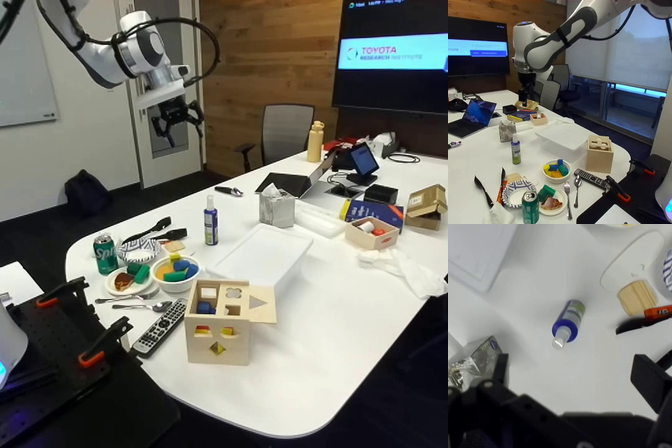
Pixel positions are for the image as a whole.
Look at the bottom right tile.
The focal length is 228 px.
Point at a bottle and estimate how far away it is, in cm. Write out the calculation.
Location: (569, 319)
Endpoints: (557, 318), (578, 331)
Size in the image = √((578 - 557)² + (331 - 318)²) = 25 px
Physical size ≈ 4.7 cm
Depth = focal length · physical size / size in the image = 228 · 4.7 / 25 = 42.9 cm
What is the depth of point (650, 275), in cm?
48.6
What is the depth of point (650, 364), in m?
0.139
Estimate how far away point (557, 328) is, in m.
0.457
